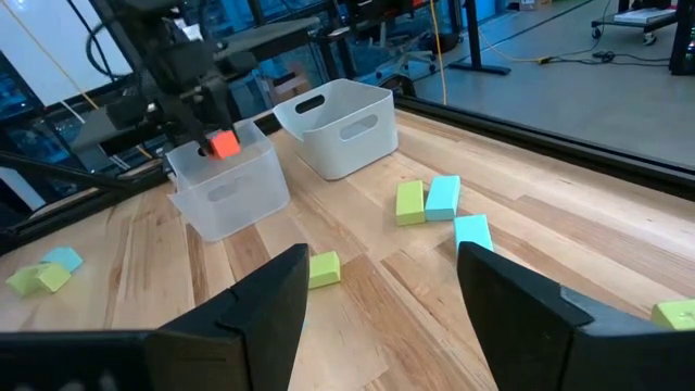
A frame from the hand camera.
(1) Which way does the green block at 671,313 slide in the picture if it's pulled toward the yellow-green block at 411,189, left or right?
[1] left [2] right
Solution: [1]
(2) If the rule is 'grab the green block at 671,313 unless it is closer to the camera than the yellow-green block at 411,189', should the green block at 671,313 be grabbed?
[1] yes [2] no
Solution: [2]
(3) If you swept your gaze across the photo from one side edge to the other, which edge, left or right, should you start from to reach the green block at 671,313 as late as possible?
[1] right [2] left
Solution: [2]
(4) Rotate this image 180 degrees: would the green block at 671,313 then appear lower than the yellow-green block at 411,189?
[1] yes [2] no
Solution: [2]
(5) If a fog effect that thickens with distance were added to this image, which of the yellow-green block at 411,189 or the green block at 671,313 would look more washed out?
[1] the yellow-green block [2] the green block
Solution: [1]
